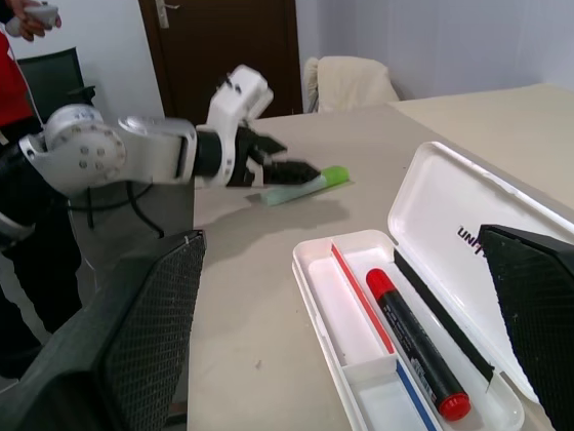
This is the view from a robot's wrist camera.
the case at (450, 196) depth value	30.4 cm
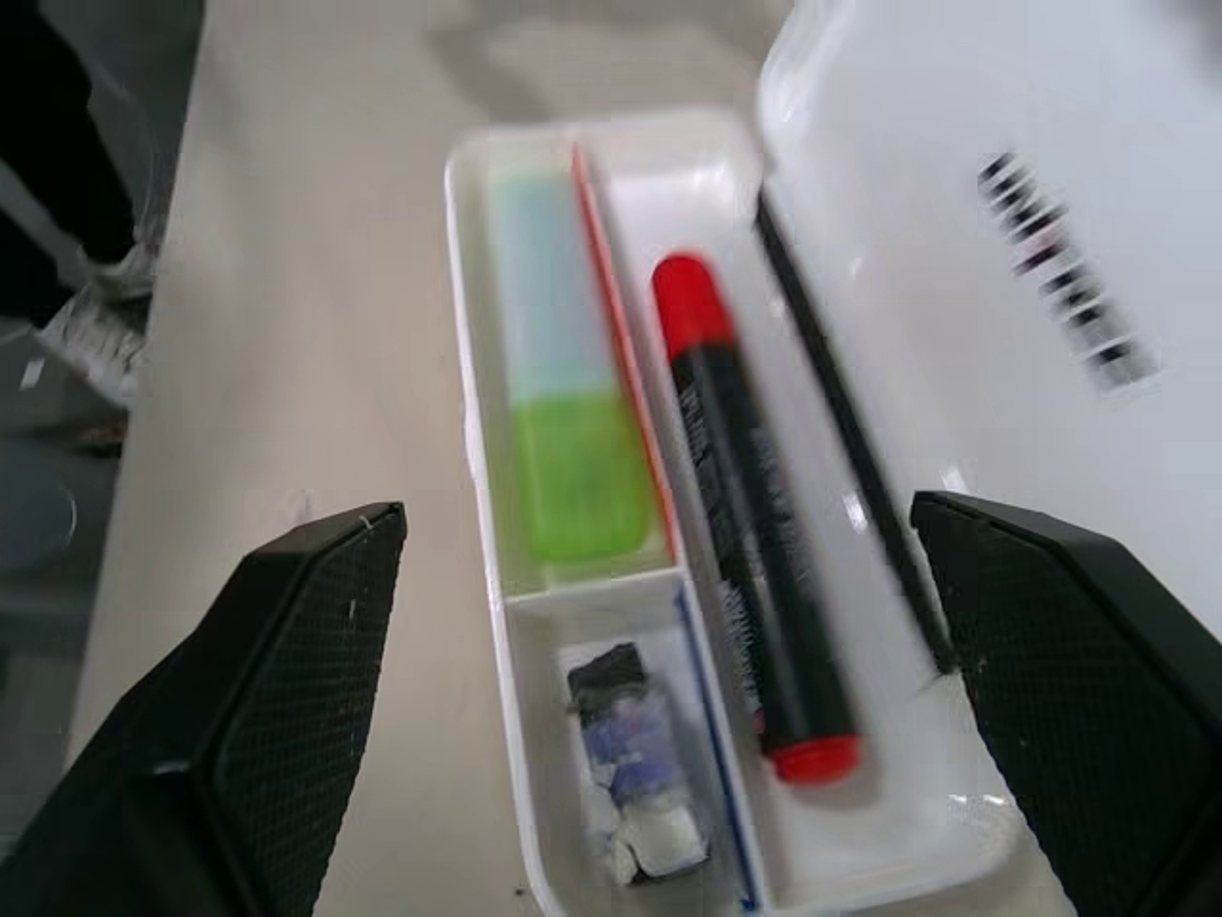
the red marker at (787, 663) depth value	14.7 cm
